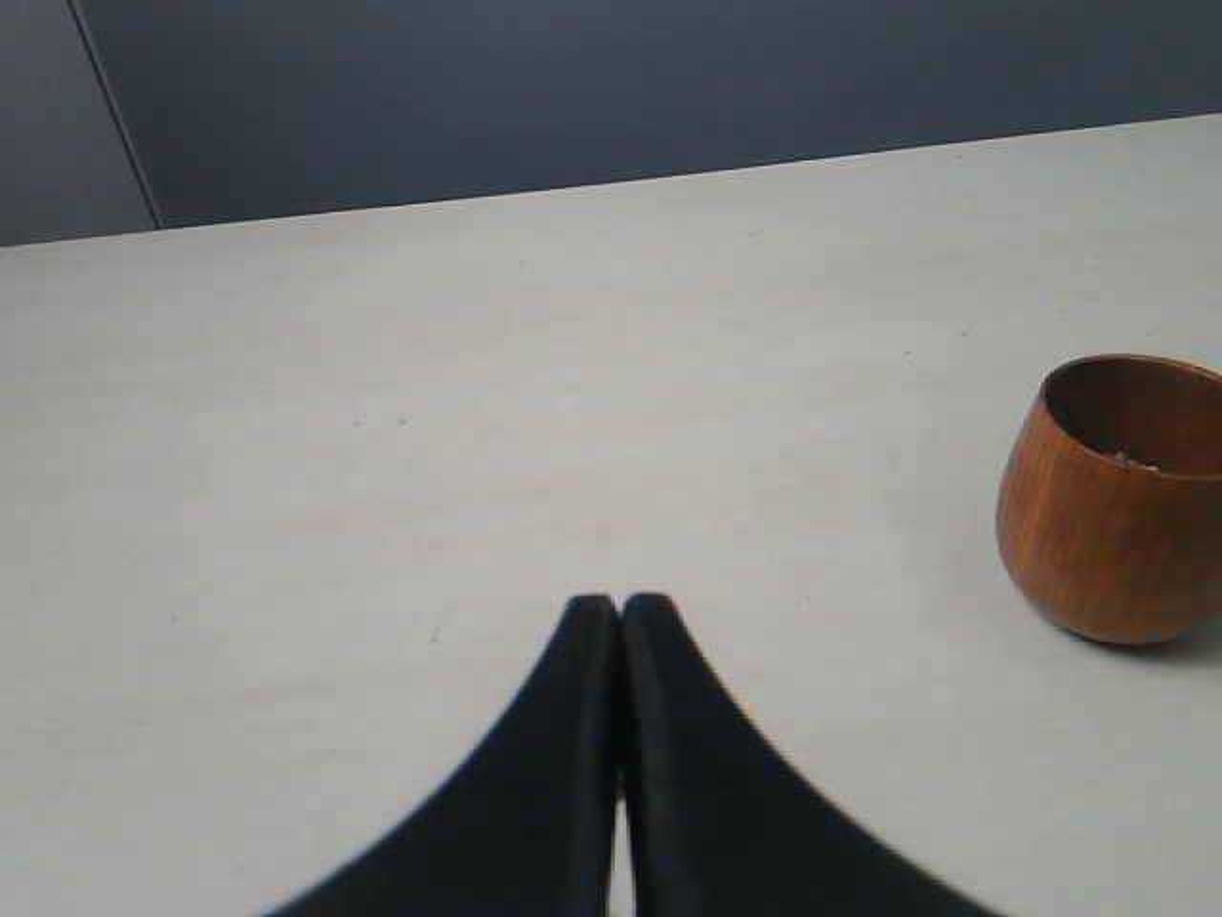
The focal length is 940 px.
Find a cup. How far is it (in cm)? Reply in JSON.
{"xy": [1110, 505], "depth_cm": 27.5}
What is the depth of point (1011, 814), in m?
0.27
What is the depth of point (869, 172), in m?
0.66
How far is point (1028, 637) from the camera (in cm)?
32.0
